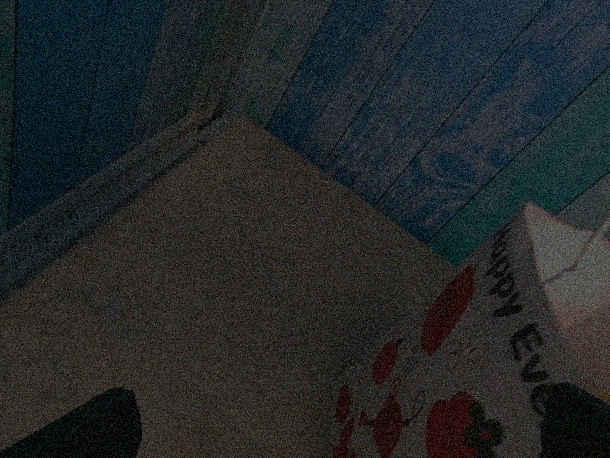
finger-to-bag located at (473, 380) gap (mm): 159
